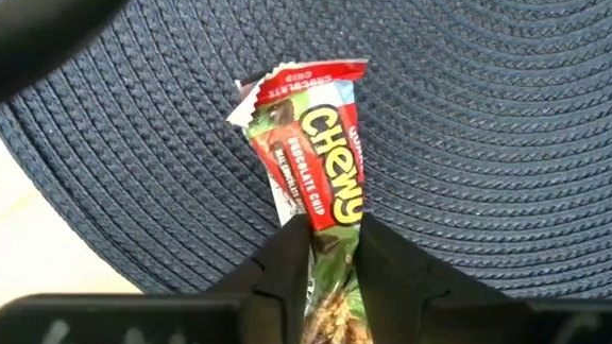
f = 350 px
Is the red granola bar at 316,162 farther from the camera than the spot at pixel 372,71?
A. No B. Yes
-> A
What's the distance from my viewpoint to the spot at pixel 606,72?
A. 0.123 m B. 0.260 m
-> A
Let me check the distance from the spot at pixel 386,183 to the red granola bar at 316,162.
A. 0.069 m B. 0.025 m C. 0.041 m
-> C
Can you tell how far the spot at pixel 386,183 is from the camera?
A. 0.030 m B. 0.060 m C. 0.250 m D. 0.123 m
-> D
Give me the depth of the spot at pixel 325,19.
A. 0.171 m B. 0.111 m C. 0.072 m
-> B
